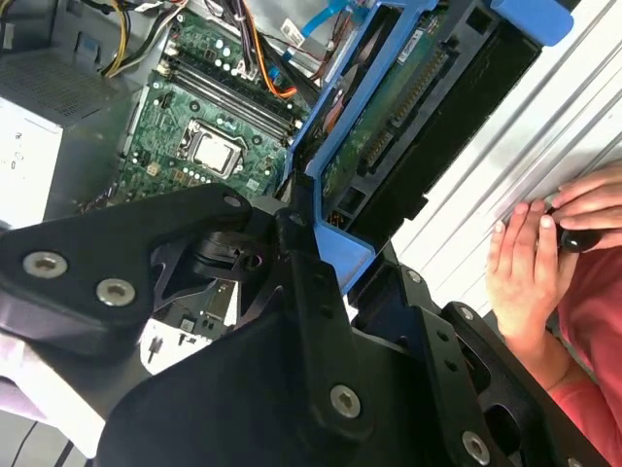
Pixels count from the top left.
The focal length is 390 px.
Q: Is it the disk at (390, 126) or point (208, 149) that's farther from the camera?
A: point (208, 149)
